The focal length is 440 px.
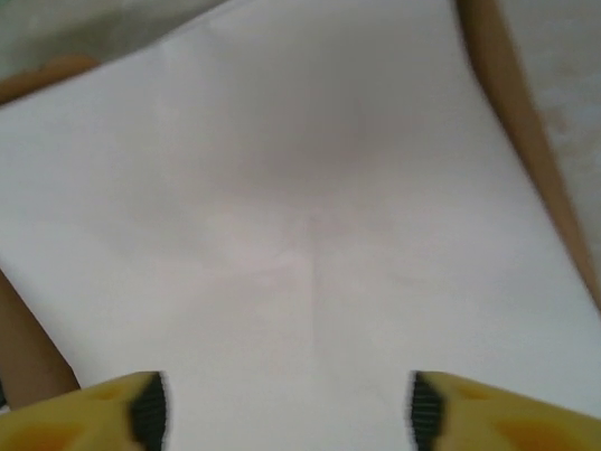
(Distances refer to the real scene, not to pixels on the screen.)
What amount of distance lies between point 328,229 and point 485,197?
0.073m

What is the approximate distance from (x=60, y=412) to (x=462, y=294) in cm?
17.6

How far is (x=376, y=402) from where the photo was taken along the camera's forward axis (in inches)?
8.14

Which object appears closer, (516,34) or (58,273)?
(58,273)

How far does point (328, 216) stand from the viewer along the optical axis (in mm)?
207

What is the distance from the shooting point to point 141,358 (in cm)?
20.4

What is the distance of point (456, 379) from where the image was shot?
85 mm

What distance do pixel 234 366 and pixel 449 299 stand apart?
0.347 feet

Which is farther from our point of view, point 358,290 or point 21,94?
point 358,290

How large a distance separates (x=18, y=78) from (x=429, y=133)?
0.172m

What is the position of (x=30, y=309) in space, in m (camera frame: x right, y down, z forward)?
(-0.111, 0.035, 0.176)

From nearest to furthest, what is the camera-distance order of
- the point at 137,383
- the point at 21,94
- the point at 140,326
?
the point at 137,383 → the point at 21,94 → the point at 140,326

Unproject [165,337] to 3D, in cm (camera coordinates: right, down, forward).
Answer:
(-6.5, 5.3, 20.7)

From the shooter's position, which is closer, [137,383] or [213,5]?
[137,383]

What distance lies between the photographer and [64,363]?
18.8 centimetres

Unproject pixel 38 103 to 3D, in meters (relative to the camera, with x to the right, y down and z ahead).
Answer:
(-0.099, -0.046, 0.161)

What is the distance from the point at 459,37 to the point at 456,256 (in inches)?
3.75

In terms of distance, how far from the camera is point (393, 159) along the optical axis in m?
0.205

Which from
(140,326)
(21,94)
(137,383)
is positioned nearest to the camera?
(137,383)

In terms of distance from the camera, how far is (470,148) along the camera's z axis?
0.204m

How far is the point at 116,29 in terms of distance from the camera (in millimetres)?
211

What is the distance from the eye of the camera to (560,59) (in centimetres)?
20.3

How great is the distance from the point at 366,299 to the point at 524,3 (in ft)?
0.506
